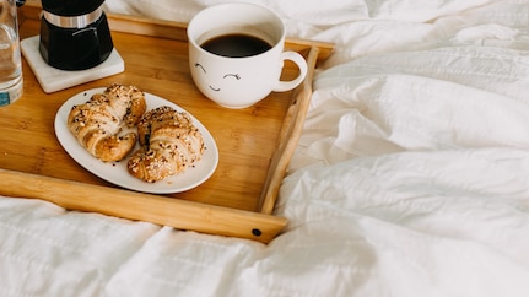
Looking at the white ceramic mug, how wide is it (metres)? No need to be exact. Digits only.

0.13

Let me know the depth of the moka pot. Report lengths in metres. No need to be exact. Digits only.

1.24

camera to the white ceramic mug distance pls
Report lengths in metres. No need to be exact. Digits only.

1.20

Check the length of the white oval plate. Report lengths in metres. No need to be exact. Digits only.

0.16

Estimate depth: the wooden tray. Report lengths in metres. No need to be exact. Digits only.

1.12

